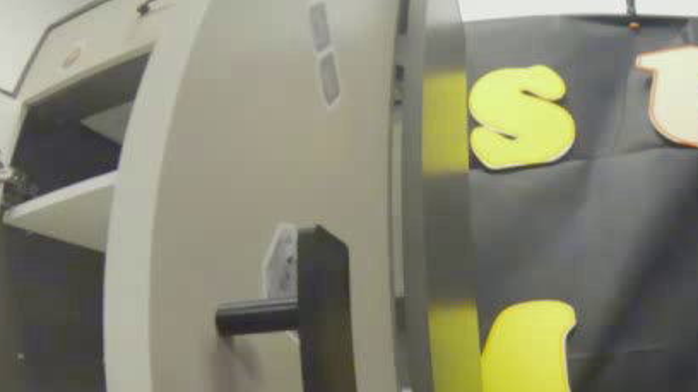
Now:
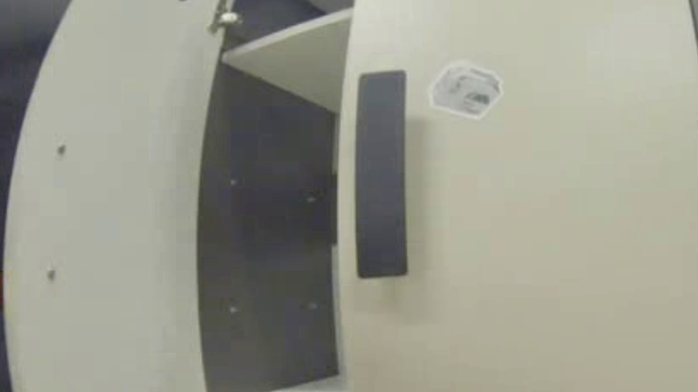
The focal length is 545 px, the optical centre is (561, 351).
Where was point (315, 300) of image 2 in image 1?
out of view
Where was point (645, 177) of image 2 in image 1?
out of view
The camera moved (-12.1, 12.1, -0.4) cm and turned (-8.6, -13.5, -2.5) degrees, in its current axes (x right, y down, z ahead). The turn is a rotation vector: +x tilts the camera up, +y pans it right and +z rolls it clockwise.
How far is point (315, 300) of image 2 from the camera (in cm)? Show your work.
Match in image 1: out of view, so can't triangulate
Estimated depth ≈ 66.6 cm
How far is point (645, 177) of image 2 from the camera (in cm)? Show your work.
Match in image 1: out of view, so can't triangulate
Estimated depth ≈ 33.5 cm
